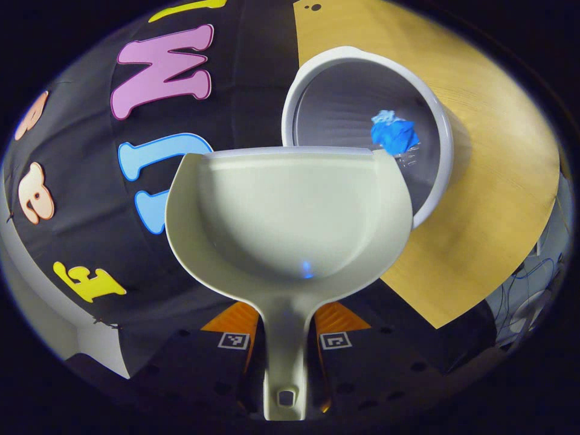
Prompt: 0.19 meters — is the spot at pixel (237, 229) closer than that to the camera? Yes or no?
Response: yes

Prompt: Estimate how far from the lens the pale grey dustpan at (287, 212) is. Give it in m. A rough figure will do.
Response: ~0.14 meters

Prompt: Please compare the spot at pixel (255, 318) and the spot at pixel (223, 199) and say which is nearer to the camera.
Response: the spot at pixel (255, 318)

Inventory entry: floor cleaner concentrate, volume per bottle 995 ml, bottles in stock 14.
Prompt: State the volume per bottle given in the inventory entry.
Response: 995 ml

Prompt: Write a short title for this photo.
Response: Tidying up beside colourful letters

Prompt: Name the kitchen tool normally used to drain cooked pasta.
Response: A colander

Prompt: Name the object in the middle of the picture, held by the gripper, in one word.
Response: Dustpan

Prompt: Looking at this photo, what's the depth of the spot at pixel (360, 213) in m? A rough figure will do.
Response: ~0.14 meters

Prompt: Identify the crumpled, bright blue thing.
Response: It looks like a crumpled piece of thin plastic or a wrapper.

